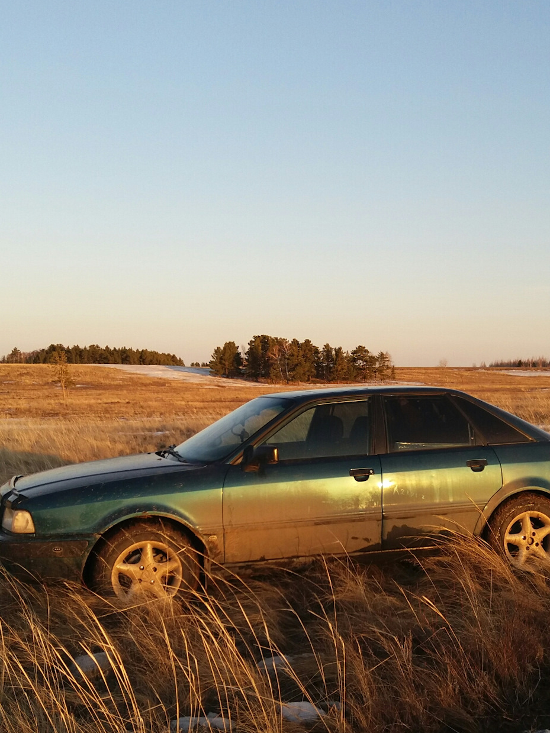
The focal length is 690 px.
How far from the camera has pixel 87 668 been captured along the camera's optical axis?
373 centimetres

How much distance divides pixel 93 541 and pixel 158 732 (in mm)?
1912

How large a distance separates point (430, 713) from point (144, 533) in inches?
94.2

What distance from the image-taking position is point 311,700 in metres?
3.04

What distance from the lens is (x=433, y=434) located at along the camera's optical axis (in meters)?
5.30

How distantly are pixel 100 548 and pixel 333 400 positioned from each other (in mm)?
2004

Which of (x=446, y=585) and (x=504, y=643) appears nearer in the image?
(x=504, y=643)

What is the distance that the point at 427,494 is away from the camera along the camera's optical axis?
503cm

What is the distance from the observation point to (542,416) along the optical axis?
19.2m

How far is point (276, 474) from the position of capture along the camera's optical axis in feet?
16.0

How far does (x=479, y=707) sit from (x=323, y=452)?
233cm

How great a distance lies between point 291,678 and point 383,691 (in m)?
0.60

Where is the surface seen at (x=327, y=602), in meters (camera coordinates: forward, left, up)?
(4.63, -0.36, -1.63)

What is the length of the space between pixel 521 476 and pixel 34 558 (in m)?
3.57

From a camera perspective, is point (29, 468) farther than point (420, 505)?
Yes

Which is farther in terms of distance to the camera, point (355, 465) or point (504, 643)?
point (355, 465)

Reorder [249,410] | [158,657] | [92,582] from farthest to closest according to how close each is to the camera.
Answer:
[249,410] > [92,582] > [158,657]

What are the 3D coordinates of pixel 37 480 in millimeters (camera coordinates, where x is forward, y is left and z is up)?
(5261, 1766, -864)

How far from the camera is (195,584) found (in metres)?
4.74

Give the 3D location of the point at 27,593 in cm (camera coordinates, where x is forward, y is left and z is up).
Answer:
(493, 176, -162)

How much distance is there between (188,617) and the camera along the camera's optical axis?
13.7ft

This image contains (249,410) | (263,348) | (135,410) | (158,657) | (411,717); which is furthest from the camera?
(263,348)

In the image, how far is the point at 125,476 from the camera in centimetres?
489
